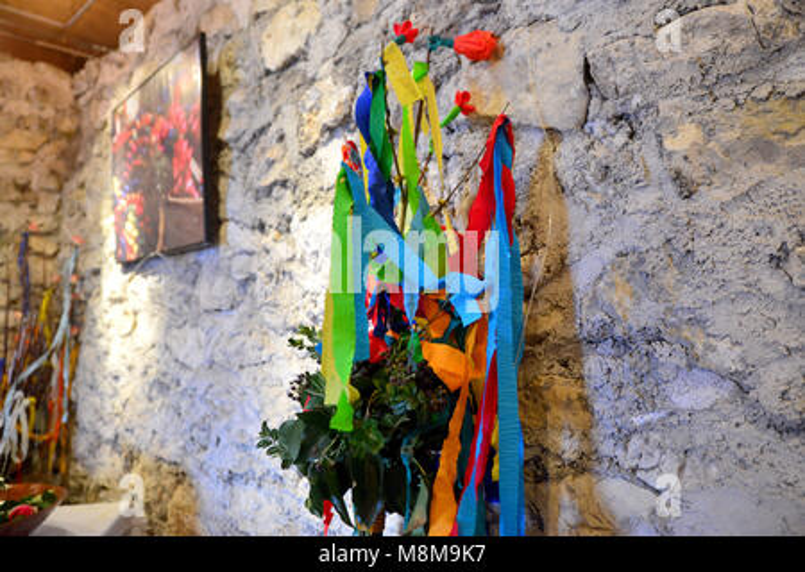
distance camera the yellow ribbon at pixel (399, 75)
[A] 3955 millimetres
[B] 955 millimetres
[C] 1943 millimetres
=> [B] 955 millimetres
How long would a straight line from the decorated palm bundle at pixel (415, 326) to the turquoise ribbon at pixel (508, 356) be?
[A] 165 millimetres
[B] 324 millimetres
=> [A] 165 millimetres
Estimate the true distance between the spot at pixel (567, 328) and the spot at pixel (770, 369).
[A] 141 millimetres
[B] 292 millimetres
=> [B] 292 millimetres
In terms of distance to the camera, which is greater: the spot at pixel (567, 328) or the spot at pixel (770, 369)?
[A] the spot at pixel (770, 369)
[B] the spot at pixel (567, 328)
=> [B] the spot at pixel (567, 328)
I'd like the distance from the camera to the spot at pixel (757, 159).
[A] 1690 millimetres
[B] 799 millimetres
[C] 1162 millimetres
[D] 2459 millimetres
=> [B] 799 millimetres
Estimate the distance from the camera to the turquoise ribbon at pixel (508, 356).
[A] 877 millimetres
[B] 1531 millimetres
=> [A] 877 millimetres
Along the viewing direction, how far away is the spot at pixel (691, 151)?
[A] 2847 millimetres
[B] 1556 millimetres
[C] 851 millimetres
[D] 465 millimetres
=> [C] 851 millimetres
